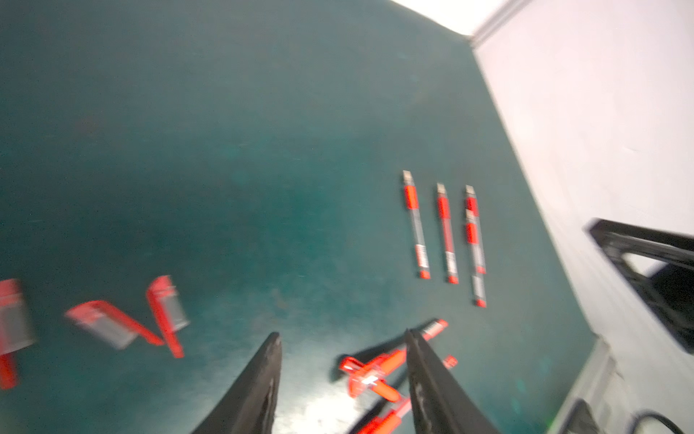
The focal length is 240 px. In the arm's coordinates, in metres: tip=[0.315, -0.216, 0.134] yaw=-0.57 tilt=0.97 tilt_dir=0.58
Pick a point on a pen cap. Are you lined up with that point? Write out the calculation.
Pen cap: at (88, 317)
Spot straight below the gripper: (264, 331)
Gap right in the image ~ -0.108 m
Gap up in the image ~ 0.011 m
Image right, in the arm's axes = (cos(yaw), sin(yaw)) = (cos(-0.57), sin(-0.57)) = (0.842, -0.540)
Image up, in the arm's axes = (-sin(yaw), cos(yaw)) = (0.540, 0.842)
Move = gap right * image right + gap up * image up = -0.108 * (0.842, -0.540) + 0.011 * (0.540, 0.842) = (-0.085, 0.068) m
Target = tip + move = (0.315, -0.216) + (-0.085, 0.068) = (0.230, -0.148) m
Length of the move = sqrt((-0.085)**2 + 0.068**2) = 0.109 m
Lined up (within 0.02 m)? 0.109 >= 0.02, so no
